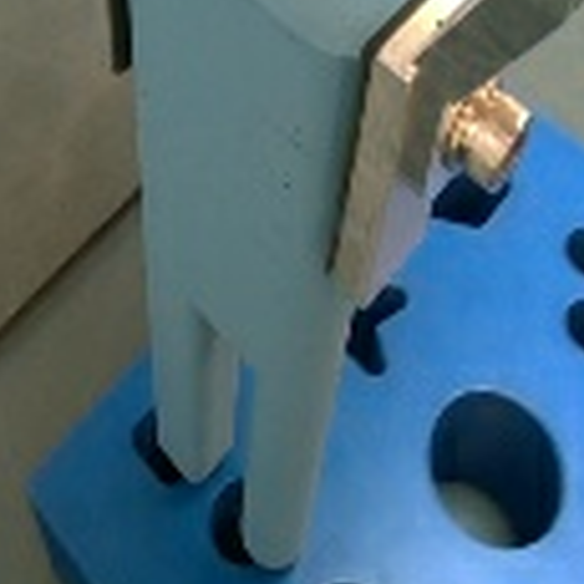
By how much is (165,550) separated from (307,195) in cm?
14.0

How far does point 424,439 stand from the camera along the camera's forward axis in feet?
0.881

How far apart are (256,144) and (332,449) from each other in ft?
0.470

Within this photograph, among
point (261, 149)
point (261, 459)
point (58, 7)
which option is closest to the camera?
point (261, 149)

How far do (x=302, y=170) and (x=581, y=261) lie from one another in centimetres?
22.3

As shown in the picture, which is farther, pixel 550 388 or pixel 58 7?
pixel 58 7

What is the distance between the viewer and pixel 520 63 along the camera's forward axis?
0.438m

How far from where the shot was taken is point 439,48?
10.9 cm

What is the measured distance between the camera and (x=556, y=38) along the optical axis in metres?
0.448

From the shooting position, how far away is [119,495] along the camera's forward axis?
252 mm

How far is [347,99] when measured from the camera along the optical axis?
0.119 m

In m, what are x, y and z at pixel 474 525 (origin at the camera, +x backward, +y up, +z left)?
(-0.304, -0.065, -0.067)

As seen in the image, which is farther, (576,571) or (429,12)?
(576,571)

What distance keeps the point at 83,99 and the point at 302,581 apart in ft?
0.647

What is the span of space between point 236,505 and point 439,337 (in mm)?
84

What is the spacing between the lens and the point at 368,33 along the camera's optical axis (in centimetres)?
11.5

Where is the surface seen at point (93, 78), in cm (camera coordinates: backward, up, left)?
(-35.6, 7.3, 9.1)

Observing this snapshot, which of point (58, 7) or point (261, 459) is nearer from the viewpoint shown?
point (261, 459)

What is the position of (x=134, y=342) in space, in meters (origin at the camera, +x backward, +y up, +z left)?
(-0.339, -0.016, 0.068)

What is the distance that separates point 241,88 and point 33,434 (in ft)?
0.723

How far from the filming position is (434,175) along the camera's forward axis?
123 millimetres

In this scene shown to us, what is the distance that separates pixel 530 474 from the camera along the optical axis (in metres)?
0.287

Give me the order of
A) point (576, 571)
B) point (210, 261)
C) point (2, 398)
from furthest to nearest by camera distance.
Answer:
point (2, 398), point (576, 571), point (210, 261)
